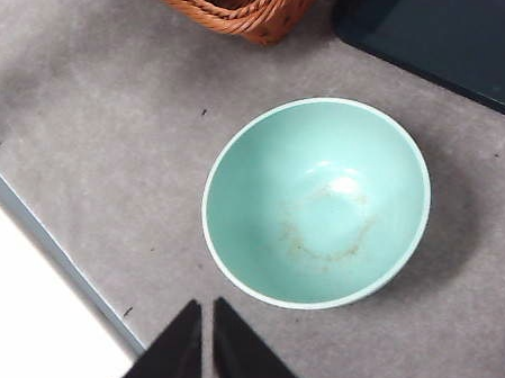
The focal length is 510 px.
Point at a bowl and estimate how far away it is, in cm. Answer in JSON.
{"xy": [316, 196], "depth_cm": 32.2}
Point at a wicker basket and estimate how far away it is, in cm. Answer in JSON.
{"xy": [259, 9], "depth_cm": 32.5}
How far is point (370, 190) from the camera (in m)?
0.31
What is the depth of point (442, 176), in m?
0.30
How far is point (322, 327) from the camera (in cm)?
29.3
